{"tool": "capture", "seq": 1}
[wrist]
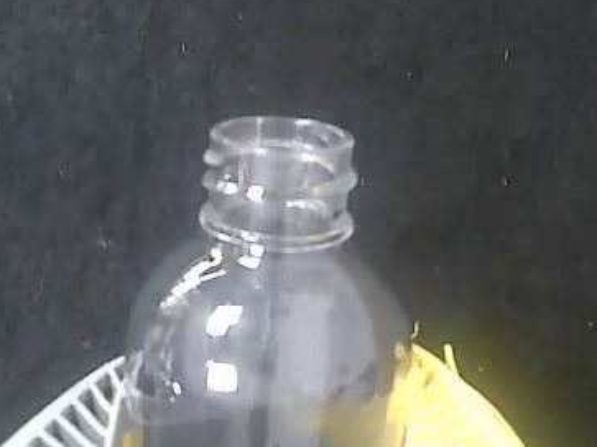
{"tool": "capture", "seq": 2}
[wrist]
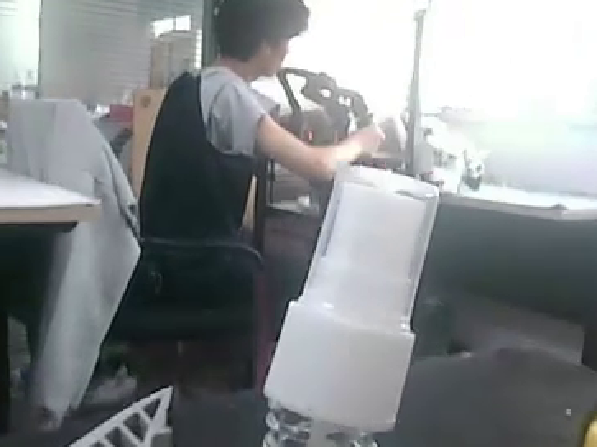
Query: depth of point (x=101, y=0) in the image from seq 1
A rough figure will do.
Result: Depth: 229mm.
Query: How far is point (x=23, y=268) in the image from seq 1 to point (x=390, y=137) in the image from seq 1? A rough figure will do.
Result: Somewhere around 104mm.
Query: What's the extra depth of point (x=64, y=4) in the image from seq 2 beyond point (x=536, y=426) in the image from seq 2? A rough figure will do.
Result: Around 2167mm deeper.
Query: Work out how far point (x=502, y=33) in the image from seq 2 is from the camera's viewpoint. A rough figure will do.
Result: Approximately 2728mm.
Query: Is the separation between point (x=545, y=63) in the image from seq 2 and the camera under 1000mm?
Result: No
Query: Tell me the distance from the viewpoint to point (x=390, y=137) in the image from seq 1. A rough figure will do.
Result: I'd say 200mm.
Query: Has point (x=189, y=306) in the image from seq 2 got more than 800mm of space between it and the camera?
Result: Yes
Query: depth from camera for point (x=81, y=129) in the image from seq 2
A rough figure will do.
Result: Looks like 1316mm.
